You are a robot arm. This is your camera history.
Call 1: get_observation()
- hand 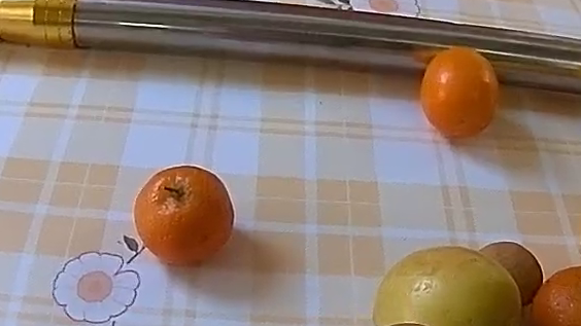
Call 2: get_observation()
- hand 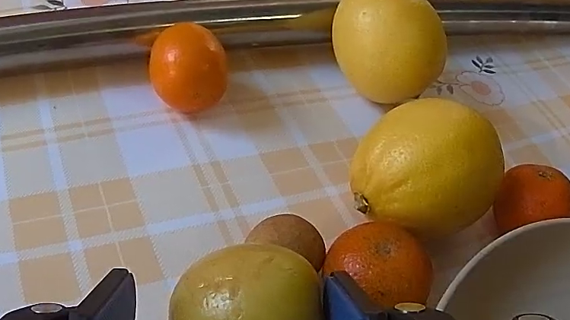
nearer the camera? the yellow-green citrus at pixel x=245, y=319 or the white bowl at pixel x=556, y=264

The yellow-green citrus

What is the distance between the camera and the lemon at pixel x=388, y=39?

248 millimeters

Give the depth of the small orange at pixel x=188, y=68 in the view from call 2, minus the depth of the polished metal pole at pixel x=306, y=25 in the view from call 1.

-110 millimeters

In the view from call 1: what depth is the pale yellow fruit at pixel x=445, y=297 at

228 millimeters

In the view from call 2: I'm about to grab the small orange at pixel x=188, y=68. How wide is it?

35 millimeters

